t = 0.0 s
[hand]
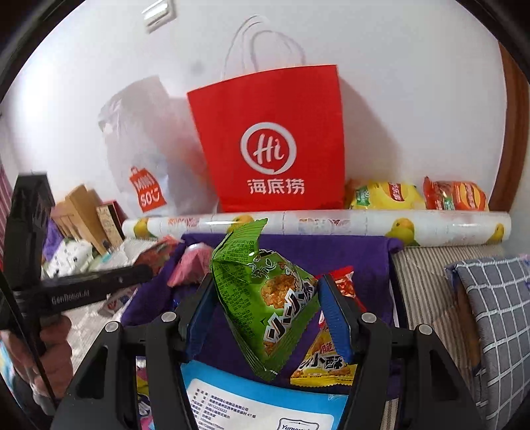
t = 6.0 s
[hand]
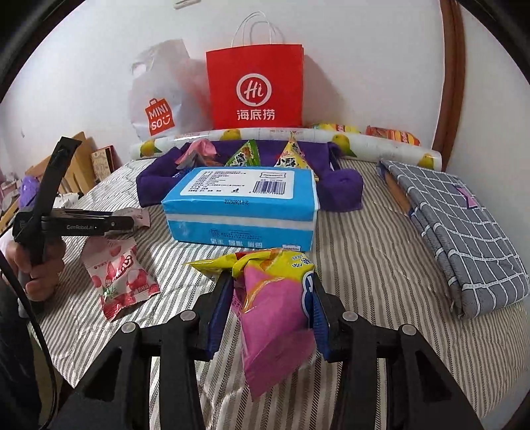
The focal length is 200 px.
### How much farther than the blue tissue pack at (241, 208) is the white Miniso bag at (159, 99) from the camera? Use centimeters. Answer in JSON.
{"answer_cm": 21.9}

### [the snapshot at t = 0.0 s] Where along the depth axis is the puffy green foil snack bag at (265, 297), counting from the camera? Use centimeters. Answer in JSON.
{"answer_cm": 9.1}

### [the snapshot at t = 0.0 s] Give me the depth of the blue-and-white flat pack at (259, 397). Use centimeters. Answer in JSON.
{"answer_cm": 11.1}

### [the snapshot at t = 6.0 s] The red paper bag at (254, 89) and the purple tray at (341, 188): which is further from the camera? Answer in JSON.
{"answer": "red paper bag"}

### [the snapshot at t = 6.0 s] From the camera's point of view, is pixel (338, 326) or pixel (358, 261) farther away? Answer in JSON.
{"answer": "pixel (358, 261)"}

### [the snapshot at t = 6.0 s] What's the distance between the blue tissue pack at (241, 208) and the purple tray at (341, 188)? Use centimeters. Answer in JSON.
{"answer_cm": 14.2}

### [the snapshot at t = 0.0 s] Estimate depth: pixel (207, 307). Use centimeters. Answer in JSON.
{"answer_cm": 8.7}

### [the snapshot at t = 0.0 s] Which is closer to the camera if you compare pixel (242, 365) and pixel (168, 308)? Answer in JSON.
{"answer": "pixel (242, 365)"}

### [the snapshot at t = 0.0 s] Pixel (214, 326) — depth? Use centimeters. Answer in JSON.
{"answer_cm": 22.5}

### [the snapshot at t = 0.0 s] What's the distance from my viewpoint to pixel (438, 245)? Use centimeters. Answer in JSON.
{"answer_cm": 25.5}

